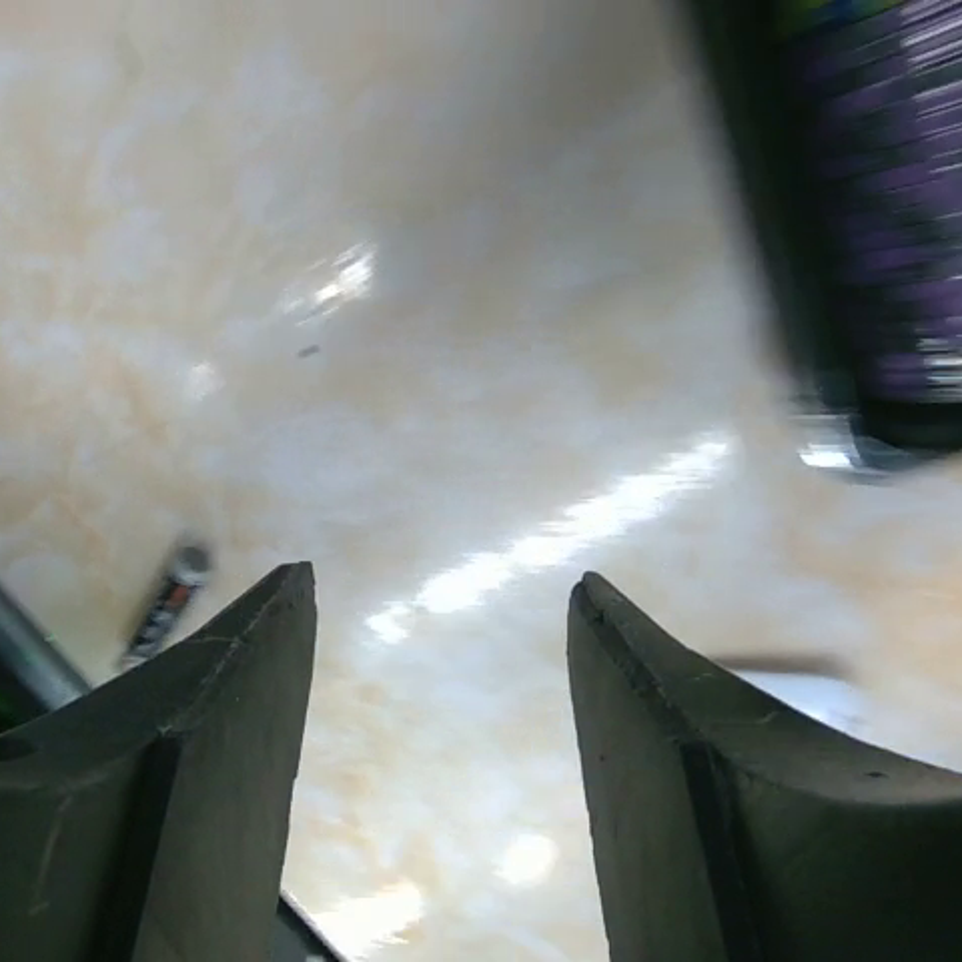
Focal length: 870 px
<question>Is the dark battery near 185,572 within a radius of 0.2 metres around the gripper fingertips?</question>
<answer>yes</answer>
